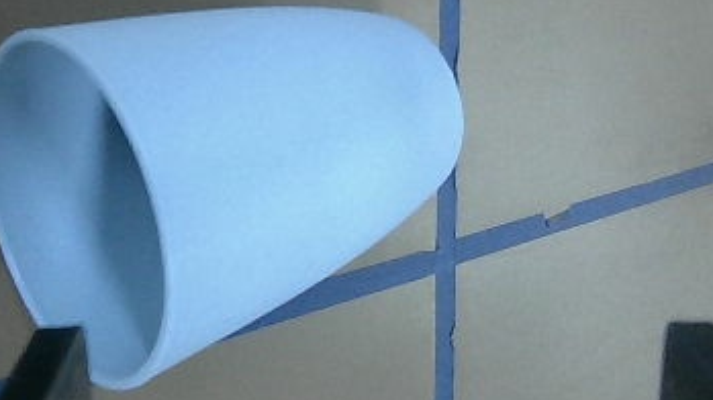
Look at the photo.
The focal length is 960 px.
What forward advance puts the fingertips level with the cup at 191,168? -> 27 mm.
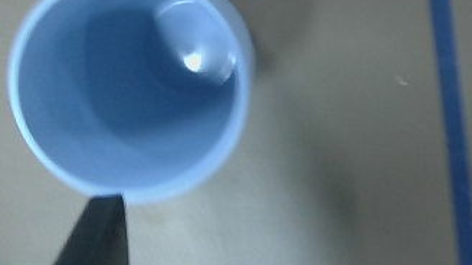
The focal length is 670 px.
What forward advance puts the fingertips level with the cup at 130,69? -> 147 mm.
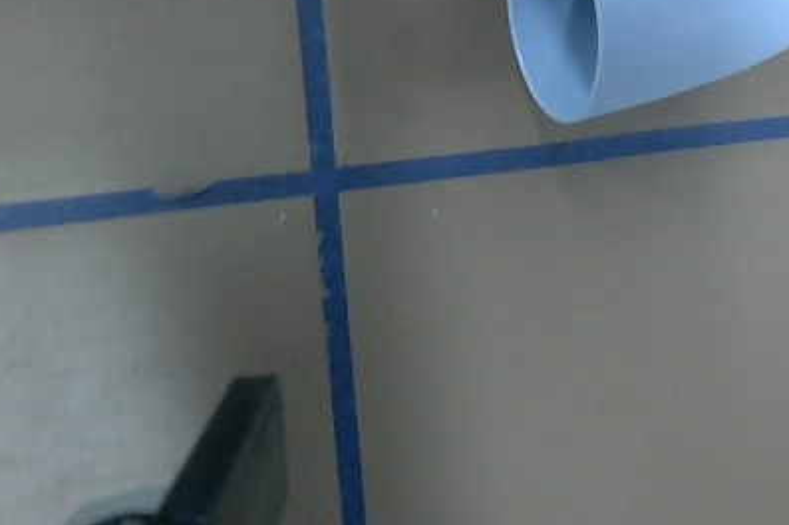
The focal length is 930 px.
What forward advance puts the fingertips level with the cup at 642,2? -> 174 mm.
